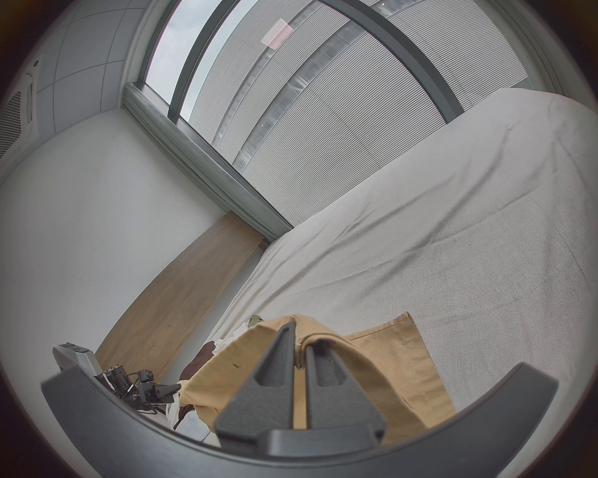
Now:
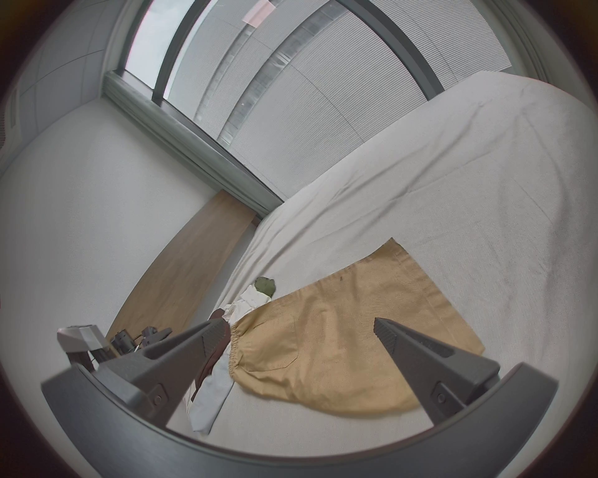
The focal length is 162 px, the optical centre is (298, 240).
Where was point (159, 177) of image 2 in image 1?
[169, 194]
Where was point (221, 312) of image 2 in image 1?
[212, 346]
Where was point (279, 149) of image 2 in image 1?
[290, 173]
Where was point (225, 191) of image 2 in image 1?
[234, 213]
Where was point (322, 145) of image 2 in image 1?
[334, 171]
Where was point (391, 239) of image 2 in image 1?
[406, 314]
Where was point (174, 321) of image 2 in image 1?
[168, 343]
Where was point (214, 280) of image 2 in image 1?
[213, 305]
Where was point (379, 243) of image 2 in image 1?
[388, 314]
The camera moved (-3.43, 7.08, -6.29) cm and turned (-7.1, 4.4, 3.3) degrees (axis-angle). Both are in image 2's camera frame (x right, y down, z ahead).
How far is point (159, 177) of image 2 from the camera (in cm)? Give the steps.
In image 1: (169, 194)
Lens distortion: too large to triangulate
Depth by eye ~ 102.2 cm
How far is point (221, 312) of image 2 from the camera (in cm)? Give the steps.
In image 1: (212, 346)
Lens distortion: too large to triangulate
Depth by eye ~ 61.8 cm
